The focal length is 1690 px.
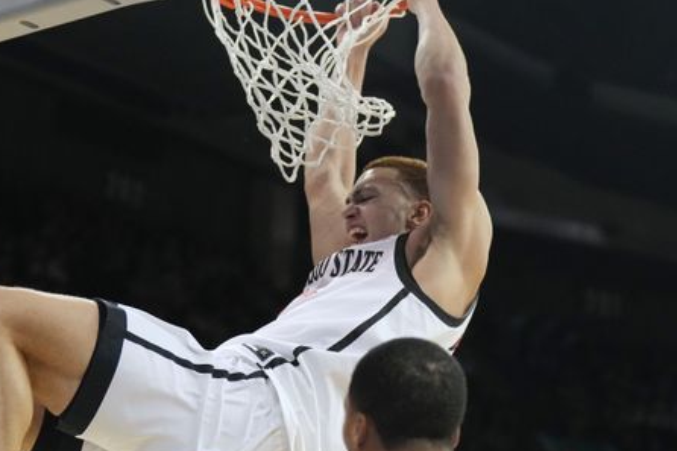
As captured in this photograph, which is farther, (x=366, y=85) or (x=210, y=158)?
(x=210, y=158)

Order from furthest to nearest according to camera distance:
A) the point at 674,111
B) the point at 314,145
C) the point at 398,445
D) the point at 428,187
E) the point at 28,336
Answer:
the point at 674,111 → the point at 314,145 → the point at 428,187 → the point at 28,336 → the point at 398,445

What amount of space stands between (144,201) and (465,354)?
4319 mm

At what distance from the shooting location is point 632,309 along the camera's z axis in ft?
79.5

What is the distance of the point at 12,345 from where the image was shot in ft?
12.1

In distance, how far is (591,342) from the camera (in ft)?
72.7

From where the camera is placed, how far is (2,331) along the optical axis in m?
3.68

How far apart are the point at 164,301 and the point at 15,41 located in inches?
136

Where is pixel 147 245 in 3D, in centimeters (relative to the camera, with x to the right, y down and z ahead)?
(-217, 22, 1922)

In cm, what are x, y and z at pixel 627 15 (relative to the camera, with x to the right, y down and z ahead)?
(299, -217, 1784)

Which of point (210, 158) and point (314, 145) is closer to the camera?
point (314, 145)

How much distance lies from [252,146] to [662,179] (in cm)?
535

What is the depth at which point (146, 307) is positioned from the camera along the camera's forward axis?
1718cm

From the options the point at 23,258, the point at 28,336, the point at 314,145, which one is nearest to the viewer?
the point at 28,336

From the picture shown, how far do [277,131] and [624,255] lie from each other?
62.4 ft

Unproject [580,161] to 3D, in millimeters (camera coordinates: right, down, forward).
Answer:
(3076, -808, 21790)

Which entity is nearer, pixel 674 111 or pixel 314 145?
pixel 314 145

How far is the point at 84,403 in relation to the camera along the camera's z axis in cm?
379

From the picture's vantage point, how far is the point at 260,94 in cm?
500

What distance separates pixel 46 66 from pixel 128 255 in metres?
2.62

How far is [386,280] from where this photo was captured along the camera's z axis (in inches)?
167

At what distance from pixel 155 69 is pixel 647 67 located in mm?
5577

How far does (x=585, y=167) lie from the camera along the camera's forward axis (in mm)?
21996
